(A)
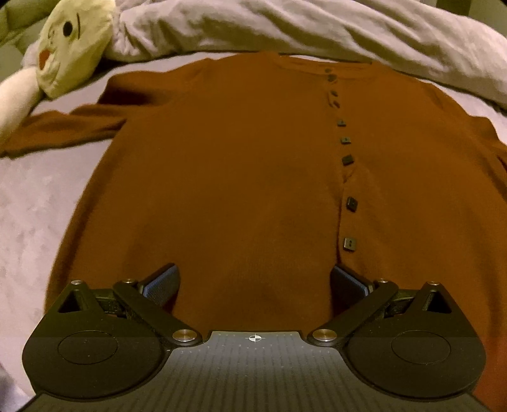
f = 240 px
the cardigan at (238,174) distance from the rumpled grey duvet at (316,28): 343 mm.
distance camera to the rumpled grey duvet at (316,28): 317 mm.
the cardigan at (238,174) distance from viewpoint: 183 mm.
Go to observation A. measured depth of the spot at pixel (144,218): 162 mm.
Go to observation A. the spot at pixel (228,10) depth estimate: 330 mm.
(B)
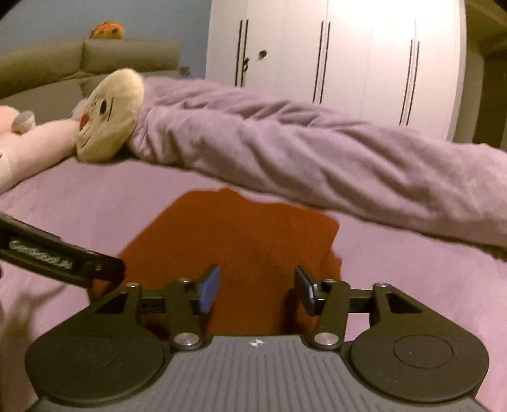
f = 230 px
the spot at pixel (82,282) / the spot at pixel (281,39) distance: 2392 mm.
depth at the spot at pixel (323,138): 442 mm.
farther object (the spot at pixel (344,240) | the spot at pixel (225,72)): The spot at pixel (225,72).
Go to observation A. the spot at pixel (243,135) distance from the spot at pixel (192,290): 144 mm.
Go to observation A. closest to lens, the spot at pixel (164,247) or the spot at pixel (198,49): The spot at pixel (164,247).
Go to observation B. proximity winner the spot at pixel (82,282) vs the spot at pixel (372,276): The spot at pixel (82,282).
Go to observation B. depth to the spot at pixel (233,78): 2154 mm.
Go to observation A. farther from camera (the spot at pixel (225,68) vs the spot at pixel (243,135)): The spot at pixel (225,68).
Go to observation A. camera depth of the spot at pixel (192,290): 132 mm.
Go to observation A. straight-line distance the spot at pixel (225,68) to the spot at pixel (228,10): 168 mm.
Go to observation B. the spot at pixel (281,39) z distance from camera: 1776 mm.
